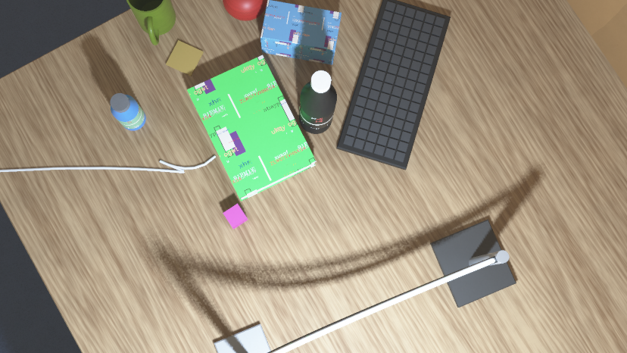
**What's the as-the-crow-flies distance from the tile at pixel 184,57 to the keyboard at pixel 394,83? Use m.**
Around 0.38 m.

**What depth would a depth sensor at the camera report for the bottle at pixel 317,103? Use m.**
Around 1.17 m.

**In this photo, does the mug at pixel 150,0 lie less than 0.63 m from the point the shot was taken from? Yes or no?**
No.

**Find the distance between the tile at pixel 184,57 and the camera. Use m.**
Around 1.34 m.

**Tell me the distance from the camera to the keyboard at pixel 394,83. Use m.**
Around 1.34 m.

**Camera distance of the spot at pixel 419,263? Use m.**
Around 1.30 m.

